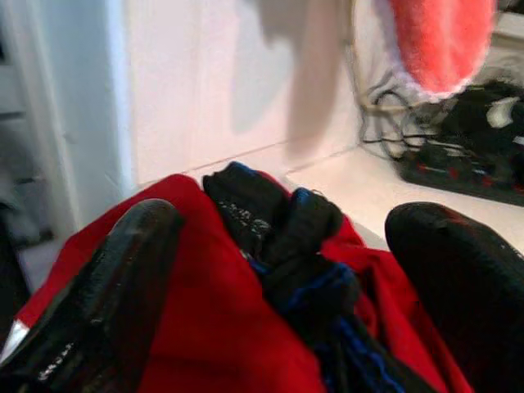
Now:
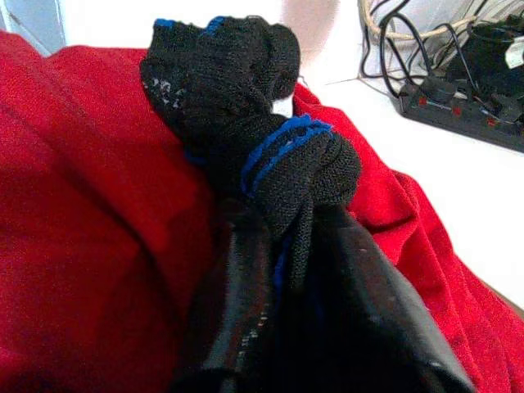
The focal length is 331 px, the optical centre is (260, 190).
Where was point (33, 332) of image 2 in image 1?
out of view
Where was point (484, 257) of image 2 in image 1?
hidden
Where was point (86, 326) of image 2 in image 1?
out of view
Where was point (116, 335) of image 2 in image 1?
out of view
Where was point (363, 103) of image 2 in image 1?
[367, 171]
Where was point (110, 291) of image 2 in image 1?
out of view
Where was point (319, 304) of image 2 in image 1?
out of view
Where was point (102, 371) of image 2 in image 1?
out of view
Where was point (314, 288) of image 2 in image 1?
out of view
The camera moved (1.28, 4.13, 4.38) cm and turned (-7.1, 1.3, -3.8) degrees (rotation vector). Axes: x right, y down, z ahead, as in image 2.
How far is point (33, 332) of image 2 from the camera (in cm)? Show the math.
In image 1: out of view, so can't triangulate
Estimated depth ≈ 7.0 cm
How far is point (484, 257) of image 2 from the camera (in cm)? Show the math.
In image 1: hidden, so can't triangulate
Estimated depth ≈ 27.8 cm
